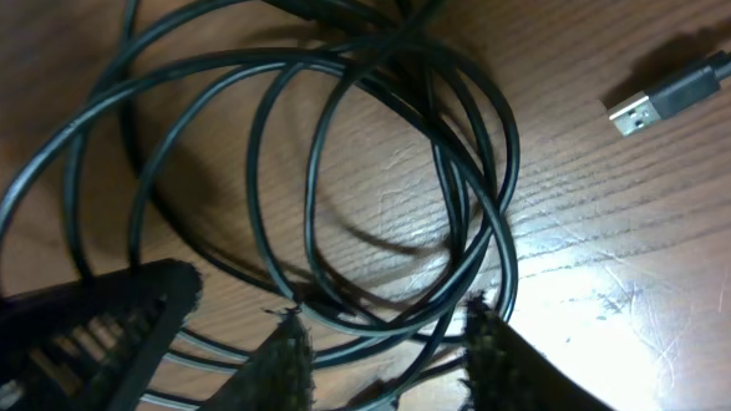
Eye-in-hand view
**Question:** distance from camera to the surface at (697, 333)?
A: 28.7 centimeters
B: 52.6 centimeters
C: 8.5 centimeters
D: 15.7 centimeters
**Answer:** D: 15.7 centimeters

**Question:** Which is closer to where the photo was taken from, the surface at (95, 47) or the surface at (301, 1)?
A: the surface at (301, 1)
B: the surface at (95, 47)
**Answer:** A: the surface at (301, 1)

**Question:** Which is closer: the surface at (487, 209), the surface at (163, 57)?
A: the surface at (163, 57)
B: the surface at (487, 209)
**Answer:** B: the surface at (487, 209)

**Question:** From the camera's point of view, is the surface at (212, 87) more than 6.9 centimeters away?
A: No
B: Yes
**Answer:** B: Yes

